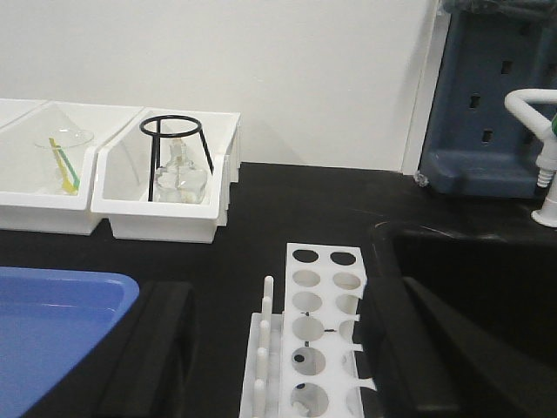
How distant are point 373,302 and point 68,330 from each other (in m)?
0.404

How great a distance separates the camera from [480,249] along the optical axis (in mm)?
595

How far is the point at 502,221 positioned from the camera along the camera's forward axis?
635mm

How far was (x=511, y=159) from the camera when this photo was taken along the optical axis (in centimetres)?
71.7

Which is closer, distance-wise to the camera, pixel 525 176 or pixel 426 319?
pixel 426 319

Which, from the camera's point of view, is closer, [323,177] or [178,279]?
[178,279]

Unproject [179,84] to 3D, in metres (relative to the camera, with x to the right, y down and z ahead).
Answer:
(-0.166, -0.190, 0.735)

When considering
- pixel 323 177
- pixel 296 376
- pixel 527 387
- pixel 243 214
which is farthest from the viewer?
pixel 323 177

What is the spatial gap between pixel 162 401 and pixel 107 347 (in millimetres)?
14

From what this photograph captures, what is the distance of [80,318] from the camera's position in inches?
17.06

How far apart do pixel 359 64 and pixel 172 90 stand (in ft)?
1.043

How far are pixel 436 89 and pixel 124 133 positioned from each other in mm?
485

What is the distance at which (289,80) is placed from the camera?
72.1cm

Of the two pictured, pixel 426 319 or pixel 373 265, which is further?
pixel 373 265

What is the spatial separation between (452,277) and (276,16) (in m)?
0.471

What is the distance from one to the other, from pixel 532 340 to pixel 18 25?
92.1cm

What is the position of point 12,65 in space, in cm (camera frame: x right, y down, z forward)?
(-45.1, -22.3, 73.7)

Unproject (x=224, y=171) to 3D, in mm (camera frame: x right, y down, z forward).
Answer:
(-67, -32, 545)

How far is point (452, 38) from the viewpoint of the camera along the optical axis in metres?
0.648

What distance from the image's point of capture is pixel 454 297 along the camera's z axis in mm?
607

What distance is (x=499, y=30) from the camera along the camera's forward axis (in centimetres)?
63.6

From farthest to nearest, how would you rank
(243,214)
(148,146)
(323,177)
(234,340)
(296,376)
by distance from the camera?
(323,177), (148,146), (243,214), (234,340), (296,376)

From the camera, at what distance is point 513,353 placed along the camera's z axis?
3.08 inches
